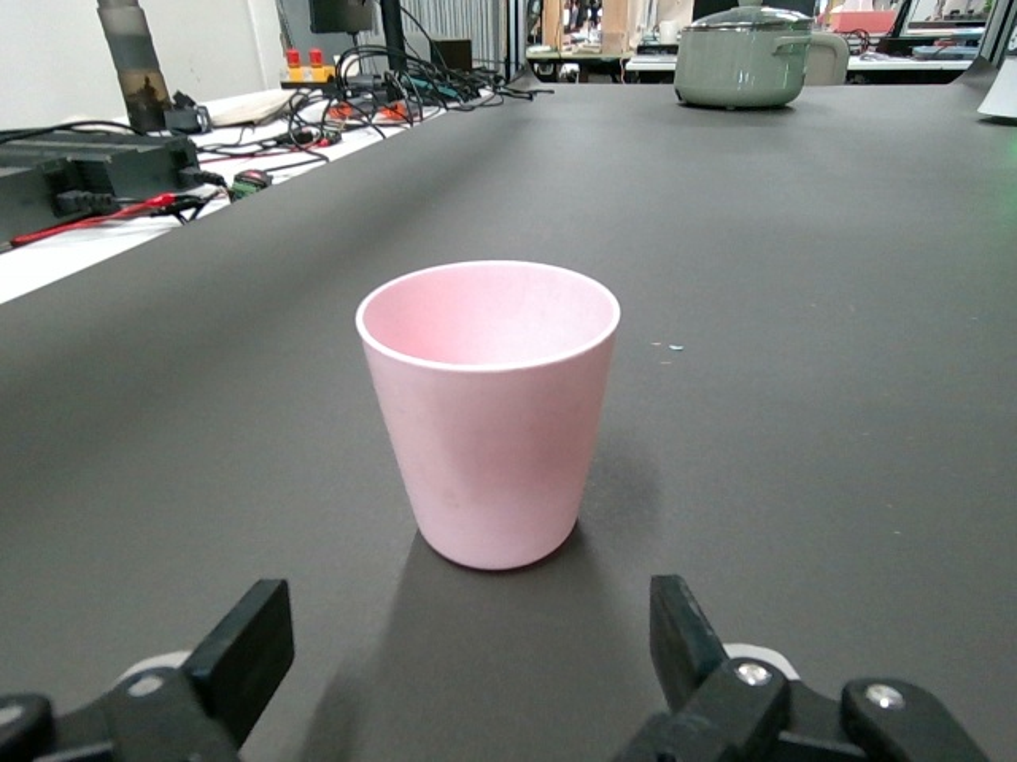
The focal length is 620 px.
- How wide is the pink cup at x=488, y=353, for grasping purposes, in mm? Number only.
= 65
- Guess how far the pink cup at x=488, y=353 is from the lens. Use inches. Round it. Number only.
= 9
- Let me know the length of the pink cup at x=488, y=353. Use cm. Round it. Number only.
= 10
